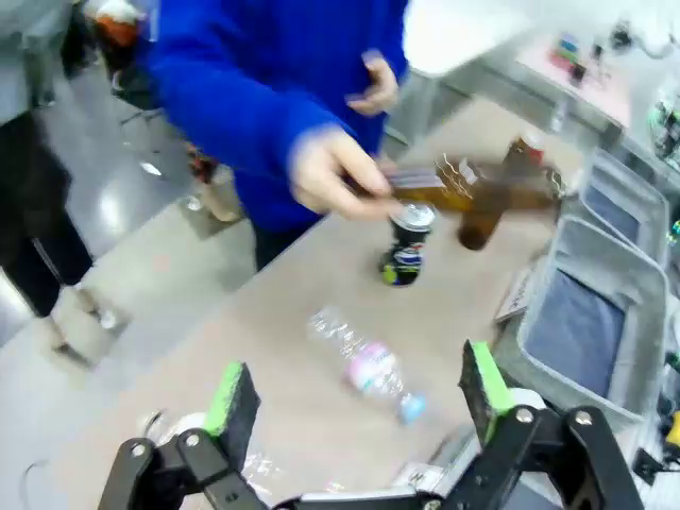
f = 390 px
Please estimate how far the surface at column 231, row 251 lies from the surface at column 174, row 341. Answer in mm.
457 millimetres.
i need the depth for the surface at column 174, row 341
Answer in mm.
1318 millimetres.
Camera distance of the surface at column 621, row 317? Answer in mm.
537 millimetres.
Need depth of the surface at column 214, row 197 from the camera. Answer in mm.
1638 millimetres.
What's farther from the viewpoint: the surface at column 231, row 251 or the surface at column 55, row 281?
The surface at column 231, row 251.
